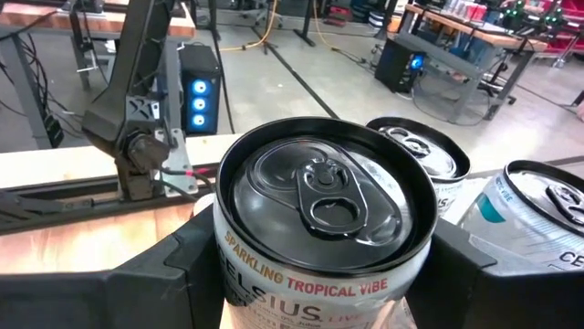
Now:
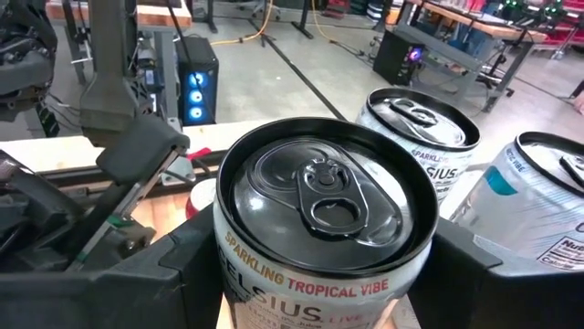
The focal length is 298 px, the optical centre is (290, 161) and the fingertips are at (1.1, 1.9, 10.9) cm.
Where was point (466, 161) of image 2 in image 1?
[456, 191]
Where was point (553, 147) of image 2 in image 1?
[541, 175]
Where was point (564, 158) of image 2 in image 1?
[550, 188]
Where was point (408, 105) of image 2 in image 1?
[402, 134]
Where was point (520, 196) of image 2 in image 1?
[508, 224]
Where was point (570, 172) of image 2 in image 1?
[555, 202]
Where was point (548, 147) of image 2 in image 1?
[537, 175]
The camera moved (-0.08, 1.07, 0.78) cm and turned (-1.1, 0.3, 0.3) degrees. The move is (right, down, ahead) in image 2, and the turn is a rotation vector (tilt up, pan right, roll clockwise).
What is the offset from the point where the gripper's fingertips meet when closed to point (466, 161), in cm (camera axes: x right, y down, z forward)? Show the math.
Same point in image 1: (456, 191)
Lens distortion: small
With the camera's turn undone = (456, 191) rotated by (1.1, -0.3, -0.3) degrees = (454, 184)
Shift in y = 184 − 161 = 23 px
Pixels from centre = 184 − 161 = 23 px
Depth = (focal length × move down − pixels from centre × move ahead) ÷ shift = (298 × 1.07 − 23 × 0.78) ÷ 23 = (318.86 − 17.94) ÷ 23 = 300.92 ÷ 23 = 13.1 cm
Right of the camera ≈ 7.9 cm
Down from the camera ≈ 0.0 cm
From the fingertips = (right, down, depth) − fingertips = (7.9, 0.0, 13.1) − (1.1, 1.9, 10.9) = (6.8, -1.9, 2.2) cm
If I closed now, would that point be between the fingertips? no
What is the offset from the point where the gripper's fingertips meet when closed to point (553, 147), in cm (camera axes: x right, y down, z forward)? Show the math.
Same point in image 1: (541, 175)
Lens distortion: small
With the camera's turn undone = (541, 175) rotated by (1.1, -0.3, -0.3) degrees = (538, 168)
Shift in y = 168 − 147 = 21 px
Pixels from centre = 168 − 161 = 7 px
Depth = (focal length × move down − pixels from centre × move ahead) ÷ shift = (298 × 1.07 − 7 × 0.78) ÷ 21 = (318.86 − 5.46) ÷ 21 = 313.4 ÷ 21 = 14.9 cm
Right of the camera ≈ 13.4 cm
Down from the camera ≈ -0.7 cm
From the fingertips = (right, down, depth) − fingertips = (13.4, -0.7, 14.9) − (1.1, 1.9, 10.9) = (12.3, -2.6, 4.0) cm
If I closed now, would that point be between the fingertips? no
